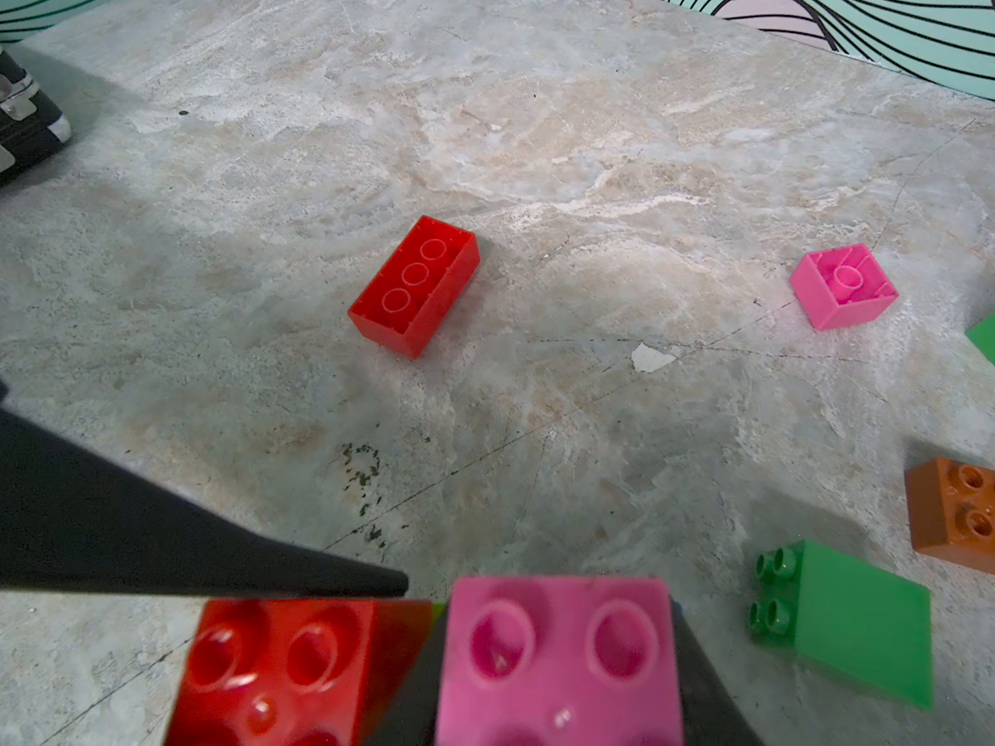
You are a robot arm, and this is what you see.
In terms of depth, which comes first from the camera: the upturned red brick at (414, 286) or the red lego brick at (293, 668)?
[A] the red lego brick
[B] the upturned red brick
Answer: [A] the red lego brick
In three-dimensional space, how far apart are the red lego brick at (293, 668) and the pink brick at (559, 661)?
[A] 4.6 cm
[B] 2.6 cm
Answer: [A] 4.6 cm
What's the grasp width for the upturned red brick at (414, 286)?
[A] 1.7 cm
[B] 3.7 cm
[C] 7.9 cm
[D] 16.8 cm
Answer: [B] 3.7 cm
